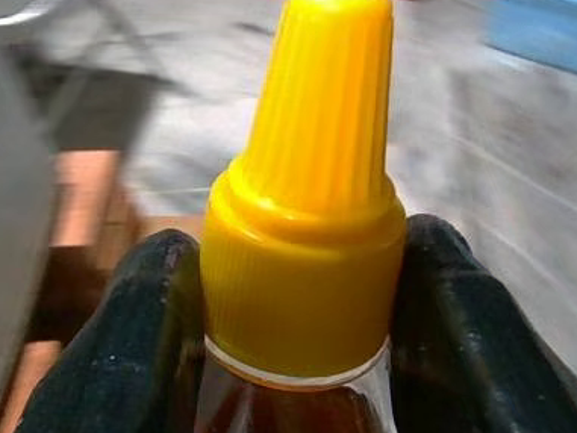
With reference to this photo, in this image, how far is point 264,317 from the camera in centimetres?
7.9

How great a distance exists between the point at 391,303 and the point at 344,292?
12 mm

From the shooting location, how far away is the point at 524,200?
3.646ft

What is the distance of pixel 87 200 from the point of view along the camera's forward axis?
90.0cm

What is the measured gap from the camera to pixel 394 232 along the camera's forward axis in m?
0.077

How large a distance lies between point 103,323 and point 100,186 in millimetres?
895

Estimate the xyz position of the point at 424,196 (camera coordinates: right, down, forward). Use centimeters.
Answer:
(24.4, -3.8, 112.5)

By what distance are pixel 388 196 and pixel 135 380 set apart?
0.122 feet

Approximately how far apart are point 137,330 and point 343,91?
35 millimetres

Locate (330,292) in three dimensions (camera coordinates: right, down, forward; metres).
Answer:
(0.005, 0.009, 0.076)

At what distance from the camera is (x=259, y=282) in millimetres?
76

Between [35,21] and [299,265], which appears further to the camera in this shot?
[35,21]

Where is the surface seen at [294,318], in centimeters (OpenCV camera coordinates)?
(0.1, 1.3, 7.8)

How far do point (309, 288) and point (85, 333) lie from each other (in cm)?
2.7

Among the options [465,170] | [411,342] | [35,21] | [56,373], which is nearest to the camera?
[56,373]

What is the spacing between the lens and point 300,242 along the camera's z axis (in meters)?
0.072

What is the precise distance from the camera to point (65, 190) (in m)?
0.910

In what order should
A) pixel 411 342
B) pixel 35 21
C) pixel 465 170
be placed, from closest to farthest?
pixel 411 342, pixel 35 21, pixel 465 170

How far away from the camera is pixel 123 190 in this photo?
39.38 inches

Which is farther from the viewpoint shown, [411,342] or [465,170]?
[465,170]

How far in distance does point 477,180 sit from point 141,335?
1140mm

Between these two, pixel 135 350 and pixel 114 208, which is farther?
pixel 114 208

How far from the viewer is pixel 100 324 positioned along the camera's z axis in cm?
6.7
